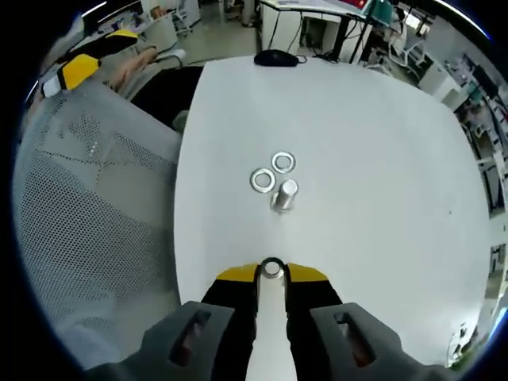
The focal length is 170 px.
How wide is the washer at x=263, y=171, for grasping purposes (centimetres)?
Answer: 3.6 cm.
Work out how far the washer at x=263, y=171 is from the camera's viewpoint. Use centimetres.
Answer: 24.7 cm.
